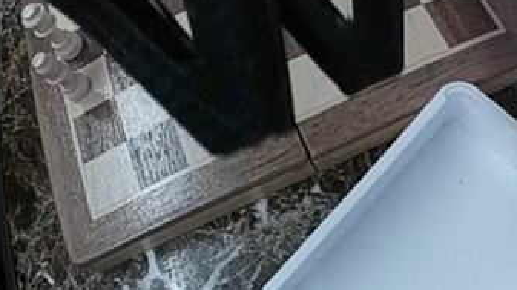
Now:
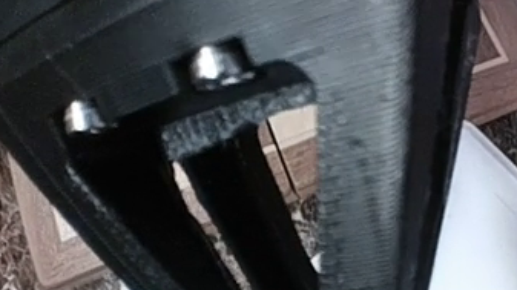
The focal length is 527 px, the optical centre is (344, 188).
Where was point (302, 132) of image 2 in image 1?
[317, 106]
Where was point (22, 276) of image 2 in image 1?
[55, 263]
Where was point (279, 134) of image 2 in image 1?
[295, 109]
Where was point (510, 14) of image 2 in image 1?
out of view
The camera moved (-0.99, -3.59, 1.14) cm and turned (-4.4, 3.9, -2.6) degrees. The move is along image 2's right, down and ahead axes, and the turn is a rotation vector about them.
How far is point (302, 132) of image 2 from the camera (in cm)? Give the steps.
Same point in image 1: (317, 106)
Lens distortion: small
Without the rotation = (317, 106) rotated by (4.4, -3.9, 2.6) degrees = (285, 61)
Disparity in y = 61 − 132 = -71 px
Pixels from centre = 61 − 188 = -127 px
Depth = (focal length × move down − pixels from centre × move ahead) / disparity = (527 × (-3.59) − (-127) × 1.14) / (-71) = (-1891.93 − (-144.78)) / (-71) = -1747.15 / (-71) = 24.6 cm
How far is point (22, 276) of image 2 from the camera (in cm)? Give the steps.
Same point in image 1: (55, 263)
Lens distortion: too large to triangulate
Depth ≈ 26.2 cm
